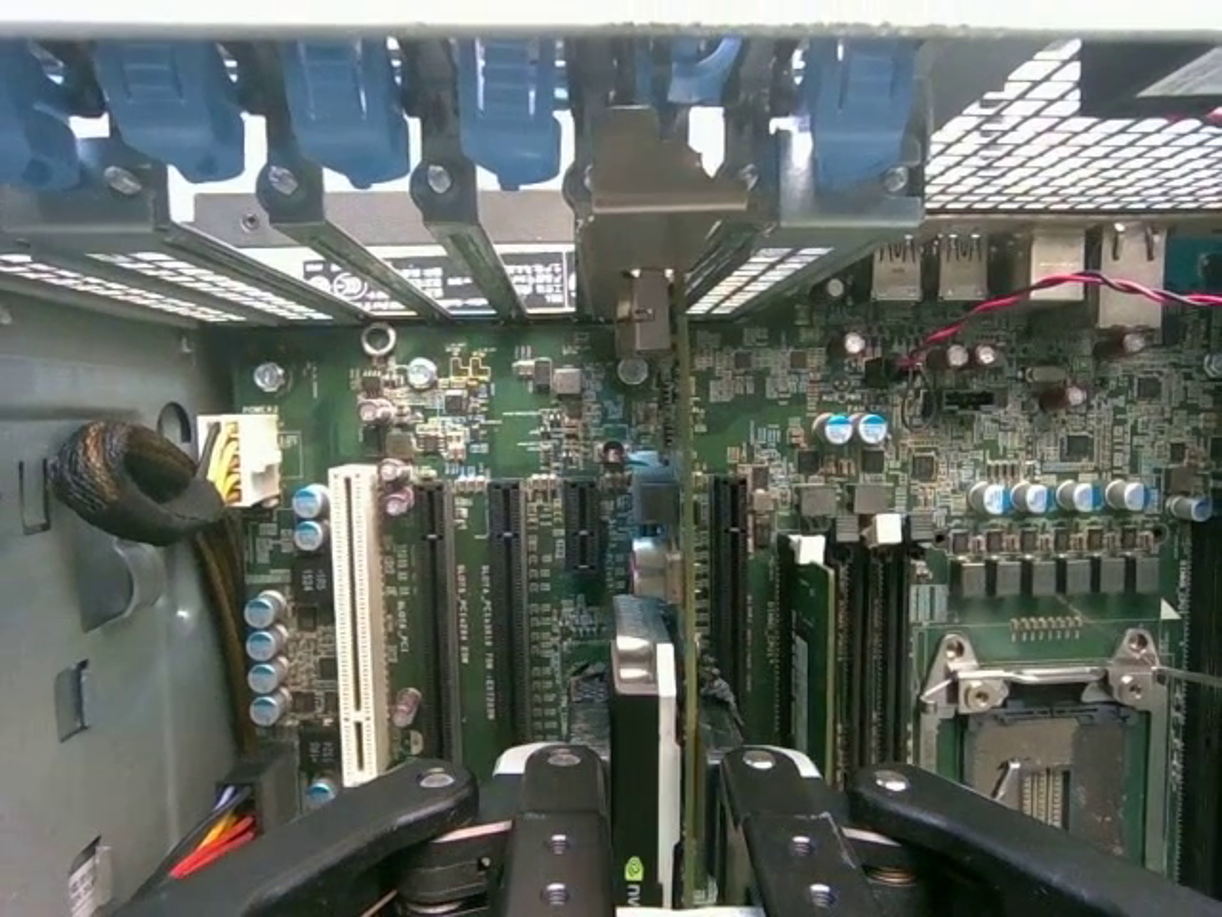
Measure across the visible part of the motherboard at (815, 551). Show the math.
Real size ≈ 27.2 cm
Opposite edges: (253, 508), (1188, 581)
Size in the image = √((1188 - 253)² + (581 - 508)²) = 938 px
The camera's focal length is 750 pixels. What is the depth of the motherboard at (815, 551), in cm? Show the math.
Depth = focal length × real size / size in the image = 750 × 27.2 / 938 = 21.7 cm
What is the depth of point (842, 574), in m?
0.213
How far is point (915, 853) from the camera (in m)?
0.092
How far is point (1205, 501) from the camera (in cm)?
21.4
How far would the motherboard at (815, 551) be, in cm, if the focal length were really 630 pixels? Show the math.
Depth = focal length × real size / size in the image = 630 × 27.2 / 938 = 18.3 cm
